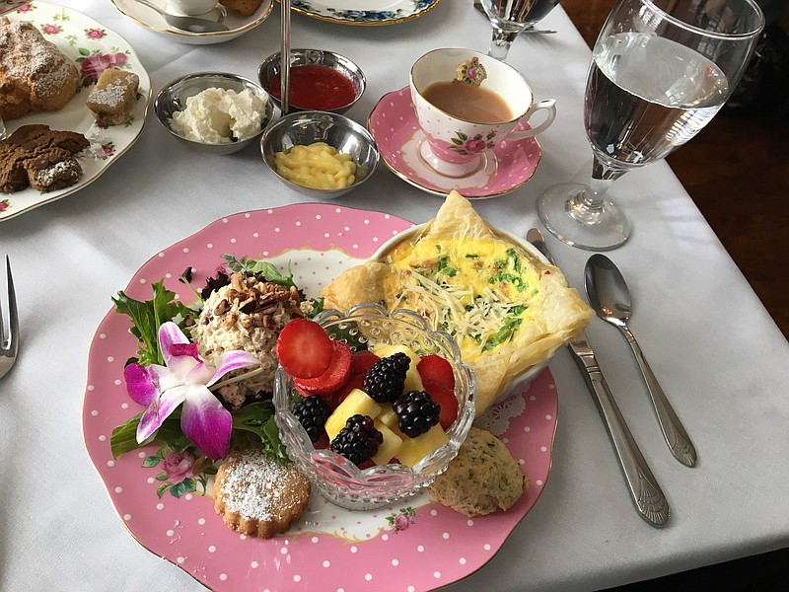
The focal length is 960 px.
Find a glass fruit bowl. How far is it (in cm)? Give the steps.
Pixel: (375, 477)
Opposite edges: (337, 504), (414, 313)
Apparent size = √((414 − 337)² + (504 − 313)²) = 206 px
Physical size ≈ 11.7 cm
Depth = focal length × physical size ÷ apparent size = 960 × 11.7 ÷ 206 = 54.5 cm
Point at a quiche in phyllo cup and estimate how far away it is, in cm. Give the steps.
Pixel: (471, 294)
Opposite edges: (377, 255), (572, 335)
Apparent size = √((572 − 377)² + (335 − 255)²) = 211 px
Physical size ≈ 13.9 cm
Depth = focal length × physical size ÷ apparent size = 960 × 13.9 ÷ 211 = 63.2 cm
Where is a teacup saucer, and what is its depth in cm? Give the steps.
Pixel: (422, 176)
Opposite edges: (369, 128), (527, 180)
Apparent size = √((527 − 369)² + (180 − 128)²) = 166 px
Physical size ≈ 12.9 cm
Depth = focal length × physical size ÷ apparent size = 960 × 12.9 ÷ 166 = 74.6 cm
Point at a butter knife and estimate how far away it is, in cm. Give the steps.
Pixel: (614, 423)
Opposite edges: (532, 231), (659, 527)
Apparent size = √((659 − 532)² + (527 − 231)²) = 322 px
Physical size ≈ 20.1 cm
Depth = focal length × physical size ÷ apparent size = 960 × 20.1 ÷ 322 = 59.9 cm
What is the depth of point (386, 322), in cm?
60.6
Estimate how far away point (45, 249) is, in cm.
64.8
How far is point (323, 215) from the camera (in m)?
0.681
